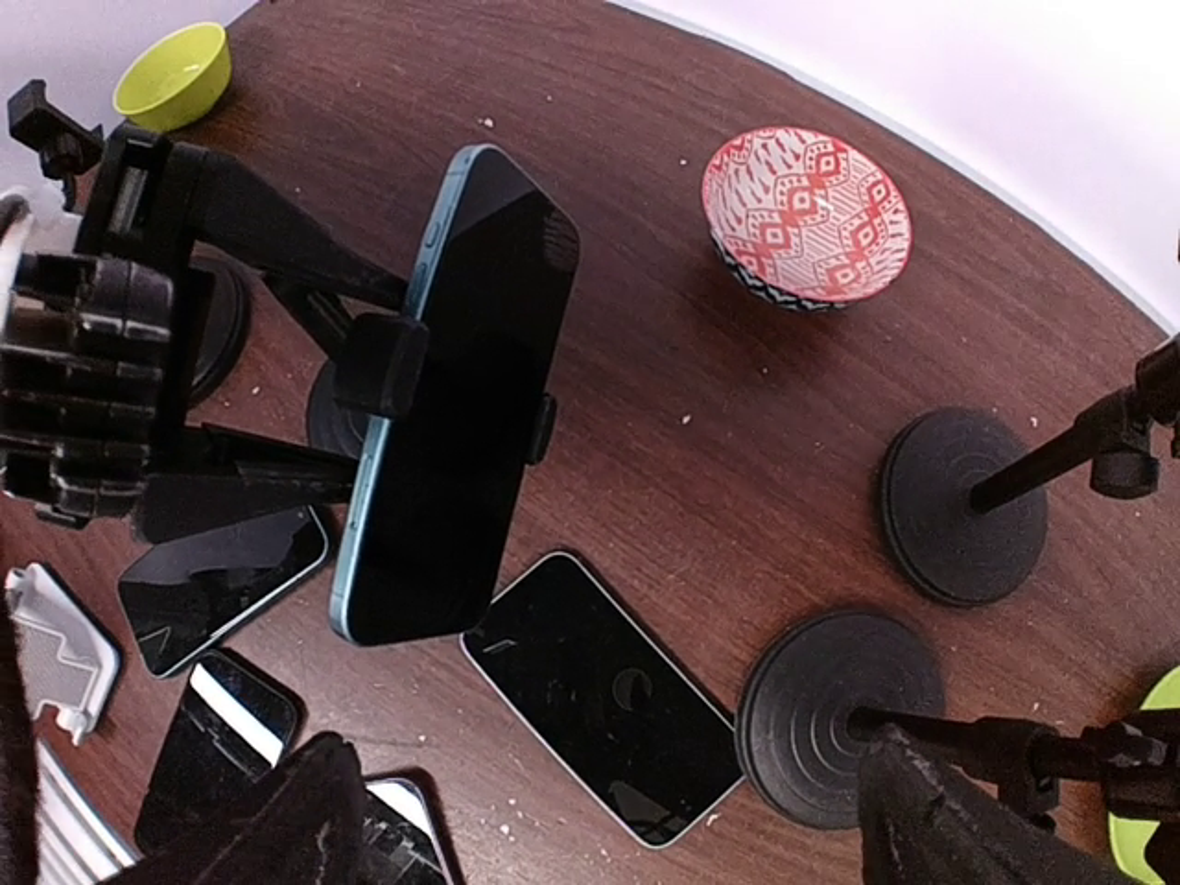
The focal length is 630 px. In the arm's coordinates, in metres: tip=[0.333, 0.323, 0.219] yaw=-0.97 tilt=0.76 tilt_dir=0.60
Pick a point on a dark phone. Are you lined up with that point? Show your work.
Dark phone: pixel (235, 719)
Where the gripper would land if lowered vertically: (610, 695)
Gap right in the picture ≈ -0.201 m
Gap up in the picture ≈ -0.027 m
Picture right, in the arm's axes = (cos(yaw), sin(yaw)) = (cos(-0.97), sin(-0.97)) = (0.565, -0.825)
Picture up, in the arm's axes = (-sin(yaw), cos(yaw)) = (0.825, 0.565)
Move = gap right × picture right + gap up × picture up = -0.201 × (0.565, -0.825) + (-0.027) × (0.825, 0.565) = (-0.136, 0.151) m
Target = tip + move = (0.333, 0.323) + (-0.136, 0.151) = (0.197, 0.474) m
Distance to move = √((-0.136)² + 0.151²) = 0.203 m
Lined up (within 0.02 m)? 0.203 ≥ 0.02, so no
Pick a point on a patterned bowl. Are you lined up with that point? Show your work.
Patterned bowl: pixel (808, 220)
Where the gripper would land if lowered vertically: (610, 695)
Gap right in the picture ≈ 0.126 m
Gap up in the picture ≈ 0.262 m
Picture right, in the arm's axes = (cos(yaw), sin(yaw)) = (cos(-0.97), sin(-0.97)) = (0.565, -0.825)
Picture up, in the arm's axes = (-sin(yaw), cos(yaw)) = (0.825, 0.565)
Move = gap right × picture right + gap up × picture up = 0.126 × (0.565, -0.825) + 0.262 × (0.825, 0.565) = (0.287, 0.044) m
Target = tip + move = (0.333, 0.323) + (0.287, 0.044) = (0.620, 0.367) m
Distance to move = √(0.287² + 0.044²) = 0.290 m
Lined up (within 0.02 m)? 0.290 ≥ 0.02, so no
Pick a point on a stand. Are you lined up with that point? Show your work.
Stand: pixel (961, 496)
Where the gripper would land if lowered vertically: (610, 695)
Gap right in the picture ≈ 0.189 m
Gap up in the picture ≈ 0.087 m
Picture right, in the arm's axes = (cos(yaw), sin(yaw)) = (cos(-0.97), sin(-0.97)) = (0.565, -0.825)
Picture up, in the arm's axes = (-sin(yaw), cos(yaw)) = (0.825, 0.565)
Move = gap right × picture right + gap up × picture up = 0.189 × (0.565, -0.825) + 0.087 × (0.825, 0.565) = (0.179, -0.107) m
Target = tip + move = (0.333, 0.323) + (0.179, -0.107) = (0.512, 0.216) m
Distance to move = √(0.179² + (-0.107)²) = 0.209 m
Lined up (within 0.02 m)? 0.209 ≥ 0.02, so no
